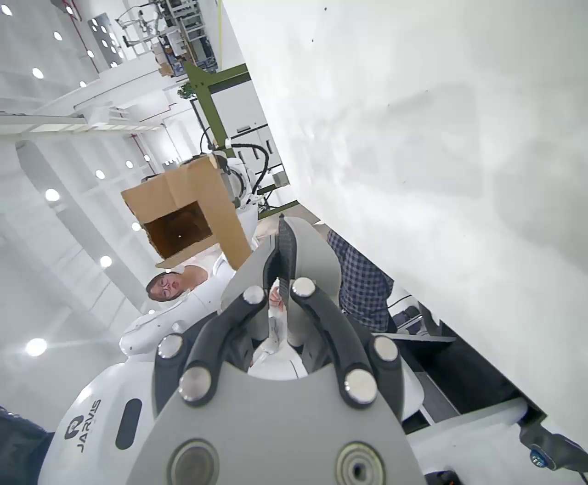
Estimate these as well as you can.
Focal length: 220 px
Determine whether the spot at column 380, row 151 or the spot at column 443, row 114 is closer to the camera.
the spot at column 443, row 114
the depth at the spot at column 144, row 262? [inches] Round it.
194 in
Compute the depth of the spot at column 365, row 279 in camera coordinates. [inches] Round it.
29 in
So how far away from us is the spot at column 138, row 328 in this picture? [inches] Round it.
20 in
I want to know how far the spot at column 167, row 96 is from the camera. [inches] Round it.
223 in
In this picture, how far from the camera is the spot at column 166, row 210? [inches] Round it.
8 in
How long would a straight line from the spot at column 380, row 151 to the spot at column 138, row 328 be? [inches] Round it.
25 in
